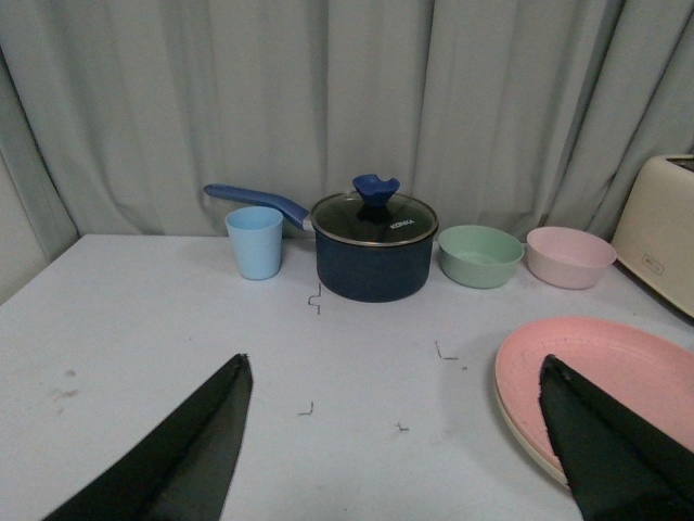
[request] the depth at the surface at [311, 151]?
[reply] Roughly 24.6 inches.
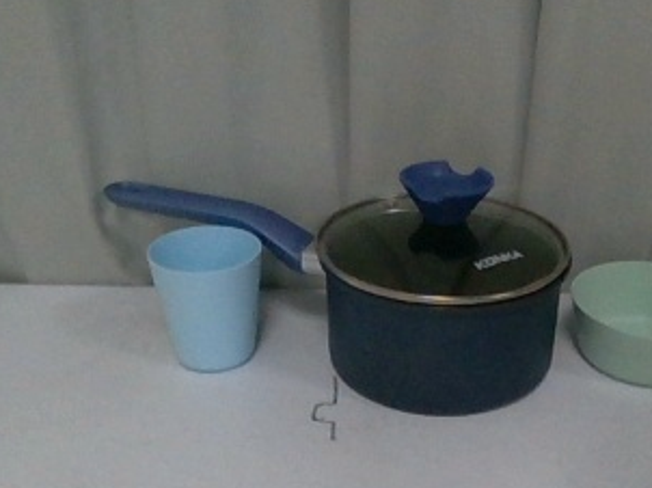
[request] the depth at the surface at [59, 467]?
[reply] Roughly 20.8 inches.
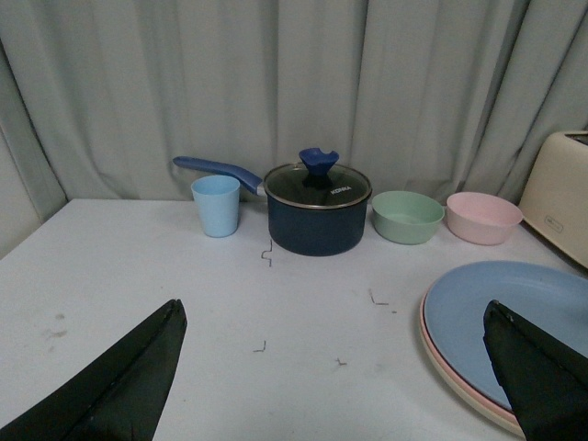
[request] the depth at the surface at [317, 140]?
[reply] Roughly 25.0 inches.
